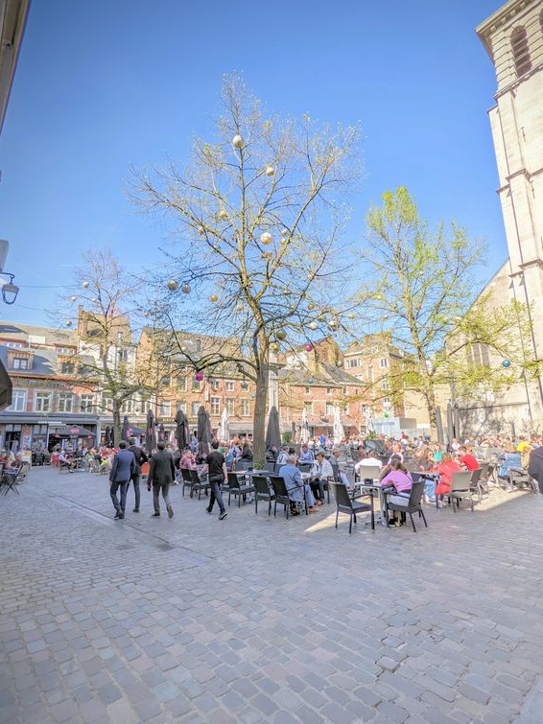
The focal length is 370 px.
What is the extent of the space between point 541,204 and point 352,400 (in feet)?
67.1

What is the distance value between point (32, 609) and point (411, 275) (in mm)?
18369

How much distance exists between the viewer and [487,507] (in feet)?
30.7

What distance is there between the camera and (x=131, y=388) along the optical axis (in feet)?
75.9

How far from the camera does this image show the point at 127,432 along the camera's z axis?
2051 centimetres

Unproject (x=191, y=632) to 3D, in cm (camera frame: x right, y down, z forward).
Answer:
(-78, 264, 356)

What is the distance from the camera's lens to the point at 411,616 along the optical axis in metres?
3.75

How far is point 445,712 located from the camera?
2.43 m

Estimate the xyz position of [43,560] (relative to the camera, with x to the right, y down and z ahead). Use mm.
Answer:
(-3660, 3197, 5922)

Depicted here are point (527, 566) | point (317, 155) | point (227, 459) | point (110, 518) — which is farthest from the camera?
point (227, 459)

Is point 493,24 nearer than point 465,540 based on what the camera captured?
No

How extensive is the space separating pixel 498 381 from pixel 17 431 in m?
37.1

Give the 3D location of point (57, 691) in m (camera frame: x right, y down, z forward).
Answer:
(-1.62, 2.50, 2.76)

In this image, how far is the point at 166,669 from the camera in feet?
9.75

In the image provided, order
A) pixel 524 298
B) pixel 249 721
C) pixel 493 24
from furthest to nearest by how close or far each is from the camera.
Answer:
pixel 493 24
pixel 524 298
pixel 249 721

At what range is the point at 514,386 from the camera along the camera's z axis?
81.1ft

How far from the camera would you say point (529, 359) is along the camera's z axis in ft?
66.7

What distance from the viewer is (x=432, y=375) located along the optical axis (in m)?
17.3

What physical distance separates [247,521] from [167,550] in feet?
8.50

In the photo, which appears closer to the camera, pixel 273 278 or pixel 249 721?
pixel 249 721

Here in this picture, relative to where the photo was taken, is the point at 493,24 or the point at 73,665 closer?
the point at 73,665

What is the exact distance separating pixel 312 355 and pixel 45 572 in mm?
10345

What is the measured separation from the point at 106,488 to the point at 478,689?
1471 centimetres
